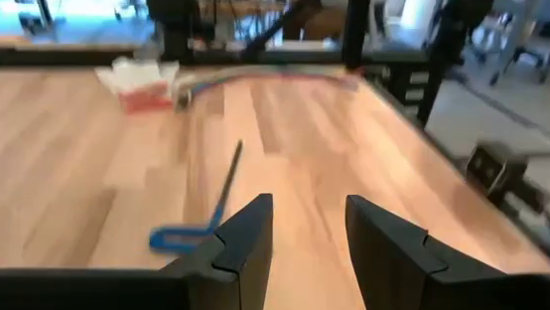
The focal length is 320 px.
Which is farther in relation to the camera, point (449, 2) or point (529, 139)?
point (529, 139)

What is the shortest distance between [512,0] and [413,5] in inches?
45.26

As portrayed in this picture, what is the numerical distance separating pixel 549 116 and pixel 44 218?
9.680 ft

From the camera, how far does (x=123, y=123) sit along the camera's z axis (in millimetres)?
447

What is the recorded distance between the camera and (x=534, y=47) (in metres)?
2.903

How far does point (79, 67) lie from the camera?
0.625m

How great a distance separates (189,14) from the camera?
59.2cm

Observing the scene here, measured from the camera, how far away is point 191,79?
0.575 meters

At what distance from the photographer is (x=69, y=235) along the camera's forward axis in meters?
0.280

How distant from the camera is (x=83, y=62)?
0.625m

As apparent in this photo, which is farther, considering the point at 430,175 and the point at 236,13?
the point at 236,13

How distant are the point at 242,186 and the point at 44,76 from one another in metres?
0.479

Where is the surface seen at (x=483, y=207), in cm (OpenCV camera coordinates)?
(21.9, 5.5, 33.1)

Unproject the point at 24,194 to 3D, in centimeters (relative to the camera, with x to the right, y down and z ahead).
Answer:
(-24.9, 3.9, 32.0)

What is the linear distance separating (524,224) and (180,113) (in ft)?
1.449

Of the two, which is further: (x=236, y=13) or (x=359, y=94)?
(x=236, y=13)

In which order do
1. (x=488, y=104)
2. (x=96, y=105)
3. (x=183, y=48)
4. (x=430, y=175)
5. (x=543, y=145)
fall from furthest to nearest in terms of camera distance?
1. (x=488, y=104)
2. (x=543, y=145)
3. (x=183, y=48)
4. (x=96, y=105)
5. (x=430, y=175)

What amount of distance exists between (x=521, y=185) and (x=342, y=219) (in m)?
0.182

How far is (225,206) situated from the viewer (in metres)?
0.320

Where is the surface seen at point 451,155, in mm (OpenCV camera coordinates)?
(225, 1, 405)

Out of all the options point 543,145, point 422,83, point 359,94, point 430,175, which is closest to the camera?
point 430,175

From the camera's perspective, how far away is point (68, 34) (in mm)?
3469

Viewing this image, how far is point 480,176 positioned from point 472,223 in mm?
61
